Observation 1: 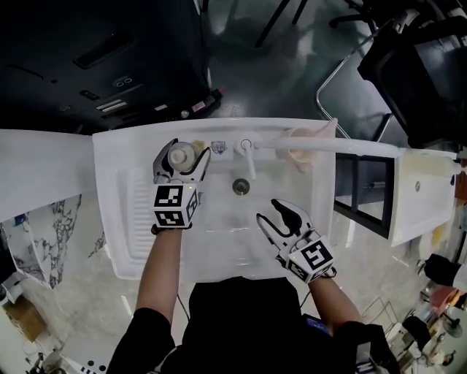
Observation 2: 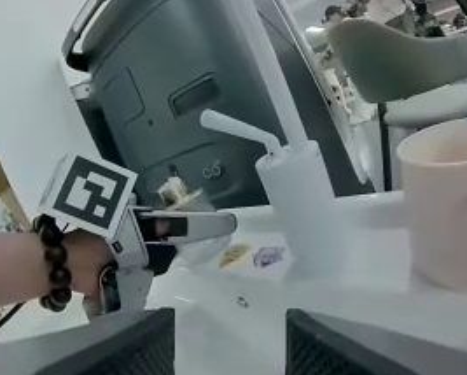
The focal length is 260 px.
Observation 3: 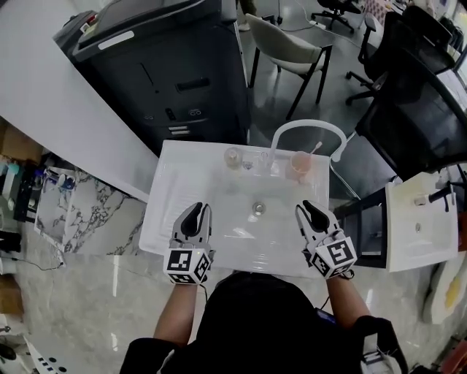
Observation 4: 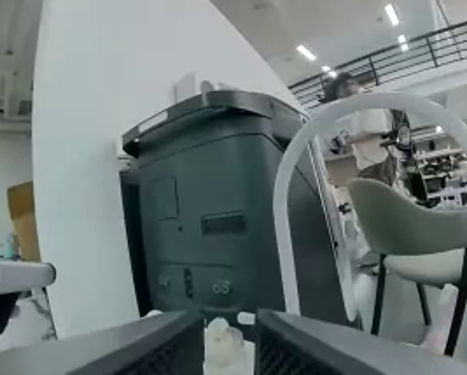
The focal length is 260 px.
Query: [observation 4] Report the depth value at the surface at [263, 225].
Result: 58.1 cm
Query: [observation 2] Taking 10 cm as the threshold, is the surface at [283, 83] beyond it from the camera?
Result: yes
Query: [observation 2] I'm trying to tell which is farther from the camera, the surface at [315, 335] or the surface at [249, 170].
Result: the surface at [249, 170]
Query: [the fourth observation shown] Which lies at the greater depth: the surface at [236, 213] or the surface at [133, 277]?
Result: the surface at [133, 277]
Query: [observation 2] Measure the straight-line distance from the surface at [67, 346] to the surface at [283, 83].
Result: 18.4 cm
